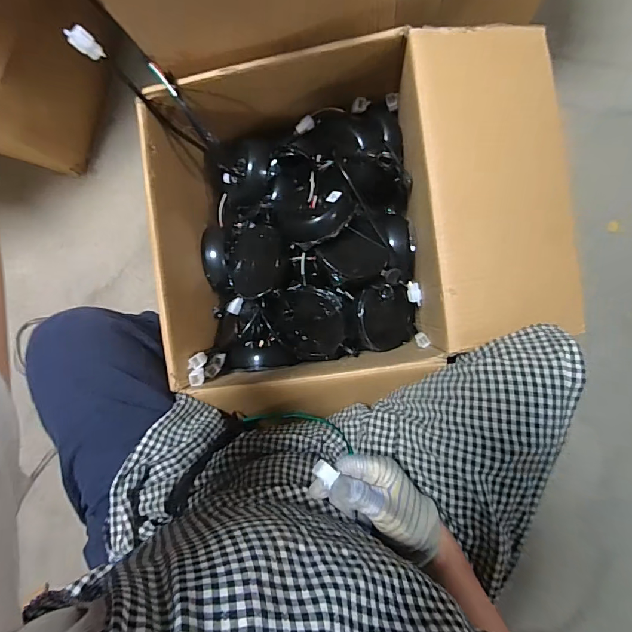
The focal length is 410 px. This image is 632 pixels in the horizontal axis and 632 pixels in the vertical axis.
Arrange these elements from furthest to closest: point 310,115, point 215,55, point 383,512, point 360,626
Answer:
point 310,115, point 215,55, point 383,512, point 360,626

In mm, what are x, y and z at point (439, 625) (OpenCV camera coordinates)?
(82, 205, 269)

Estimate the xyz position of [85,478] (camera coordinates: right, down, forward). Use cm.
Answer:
(-26.9, 19.0, 47.6)

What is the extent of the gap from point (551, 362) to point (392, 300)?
0.29 metres

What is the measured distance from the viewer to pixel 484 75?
0.49 m

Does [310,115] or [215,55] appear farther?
[310,115]

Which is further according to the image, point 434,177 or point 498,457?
point 434,177

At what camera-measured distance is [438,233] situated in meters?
0.49

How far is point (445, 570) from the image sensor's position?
38.1 cm

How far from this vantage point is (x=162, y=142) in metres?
0.57

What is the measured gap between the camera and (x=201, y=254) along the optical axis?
2.166 ft

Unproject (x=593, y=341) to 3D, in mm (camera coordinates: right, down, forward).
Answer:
(677, 63, 994)

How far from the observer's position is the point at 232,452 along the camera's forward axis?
19.17 inches

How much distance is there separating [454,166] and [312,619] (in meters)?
0.47

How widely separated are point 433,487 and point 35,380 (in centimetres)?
45.6

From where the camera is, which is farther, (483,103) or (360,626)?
(483,103)

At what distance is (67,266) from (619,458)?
1339 millimetres

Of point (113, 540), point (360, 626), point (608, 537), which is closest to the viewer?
point (360, 626)

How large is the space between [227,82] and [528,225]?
1.450 ft

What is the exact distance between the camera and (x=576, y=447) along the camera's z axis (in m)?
0.81

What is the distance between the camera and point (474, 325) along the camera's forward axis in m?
0.48

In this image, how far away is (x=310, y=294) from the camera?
0.64 meters

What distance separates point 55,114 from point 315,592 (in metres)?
0.96
